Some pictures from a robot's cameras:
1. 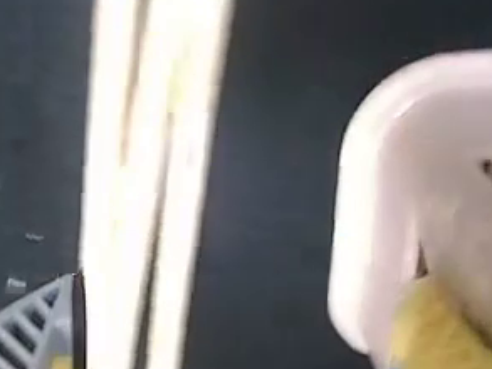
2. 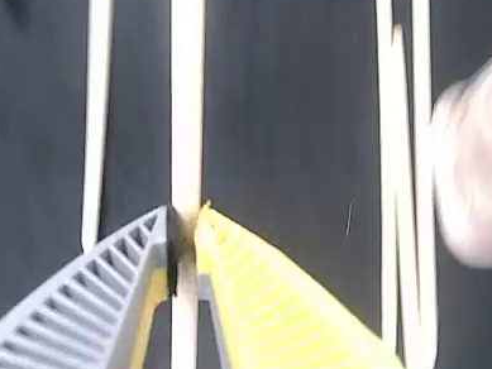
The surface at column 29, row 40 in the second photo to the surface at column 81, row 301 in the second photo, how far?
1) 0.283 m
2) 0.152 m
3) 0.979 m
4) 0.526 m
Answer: 1) 0.283 m
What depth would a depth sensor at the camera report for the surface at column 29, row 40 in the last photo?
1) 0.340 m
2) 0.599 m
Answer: 1) 0.340 m
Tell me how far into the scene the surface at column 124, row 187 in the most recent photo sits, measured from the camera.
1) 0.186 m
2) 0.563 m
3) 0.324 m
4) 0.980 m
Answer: 3) 0.324 m
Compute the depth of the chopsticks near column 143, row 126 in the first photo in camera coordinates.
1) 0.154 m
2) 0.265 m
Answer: 1) 0.154 m
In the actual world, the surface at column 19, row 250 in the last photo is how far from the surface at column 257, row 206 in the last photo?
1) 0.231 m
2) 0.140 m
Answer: 2) 0.140 m
